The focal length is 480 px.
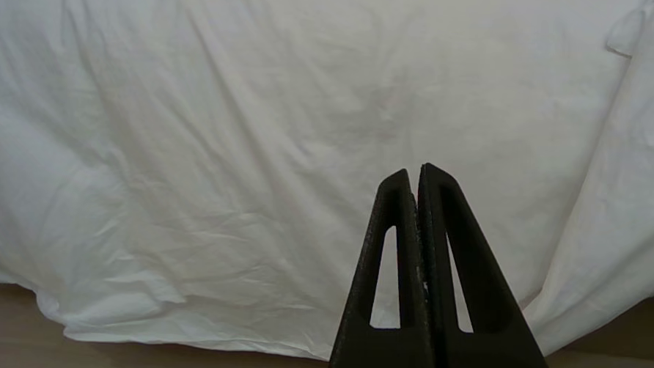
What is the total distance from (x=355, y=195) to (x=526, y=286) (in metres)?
0.199

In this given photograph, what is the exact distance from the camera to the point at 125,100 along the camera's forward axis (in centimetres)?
52.2

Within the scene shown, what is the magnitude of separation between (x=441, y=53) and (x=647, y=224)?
0.241 metres

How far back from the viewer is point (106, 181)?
22.55 inches

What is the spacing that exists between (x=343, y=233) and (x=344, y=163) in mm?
74

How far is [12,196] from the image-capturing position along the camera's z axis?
0.592 meters

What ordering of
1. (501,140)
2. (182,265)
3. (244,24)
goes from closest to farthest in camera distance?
(501,140) < (244,24) < (182,265)

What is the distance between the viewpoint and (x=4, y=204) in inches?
23.78

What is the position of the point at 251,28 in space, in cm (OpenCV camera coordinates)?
(-7.5, -15.7, 49.5)

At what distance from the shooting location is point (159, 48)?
1.665ft

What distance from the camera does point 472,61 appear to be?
1.475 ft

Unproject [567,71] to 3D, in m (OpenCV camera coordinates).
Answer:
(0.218, -0.102, 0.416)

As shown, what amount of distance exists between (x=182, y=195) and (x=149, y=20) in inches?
7.20

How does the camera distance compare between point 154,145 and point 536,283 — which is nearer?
point 536,283

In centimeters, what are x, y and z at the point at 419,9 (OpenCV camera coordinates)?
(9.2, -17.3, 47.2)

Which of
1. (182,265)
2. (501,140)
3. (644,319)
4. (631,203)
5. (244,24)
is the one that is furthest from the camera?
(644,319)

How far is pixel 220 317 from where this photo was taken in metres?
0.580

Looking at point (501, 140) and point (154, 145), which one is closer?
point (501, 140)

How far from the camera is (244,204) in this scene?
1.668 ft

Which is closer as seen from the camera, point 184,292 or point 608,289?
point 608,289

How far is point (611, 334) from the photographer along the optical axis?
732 millimetres

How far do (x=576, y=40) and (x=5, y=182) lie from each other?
638 millimetres

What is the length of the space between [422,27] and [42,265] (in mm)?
530
